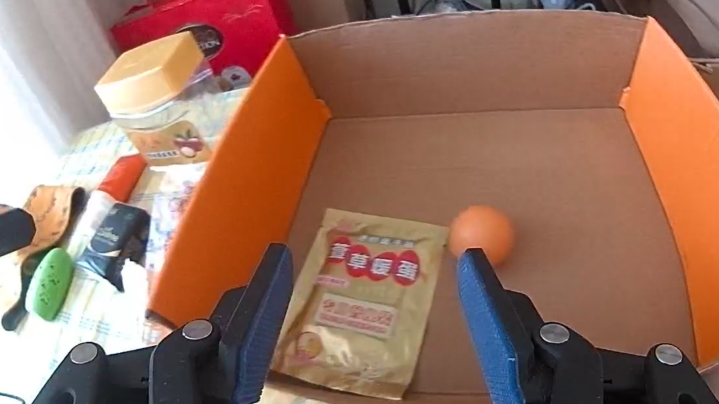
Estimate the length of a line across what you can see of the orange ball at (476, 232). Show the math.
True size ≈ 3.8 cm
Edges: (450, 226), (513, 241)
Apparent size = √((513 − 450)² + (241 − 226)²) = 65 px
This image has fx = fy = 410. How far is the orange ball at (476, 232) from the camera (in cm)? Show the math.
Distance = focal length × true size / apparent size = 410 × 3.8 / 65 = 24.0 cm
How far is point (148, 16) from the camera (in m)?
0.599
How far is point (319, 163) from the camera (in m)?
0.334
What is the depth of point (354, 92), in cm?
34.7
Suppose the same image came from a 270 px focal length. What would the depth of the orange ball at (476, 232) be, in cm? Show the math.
Distance = focal length × true size / apparent size = 270 × 3.8 / 65 = 15.8 cm
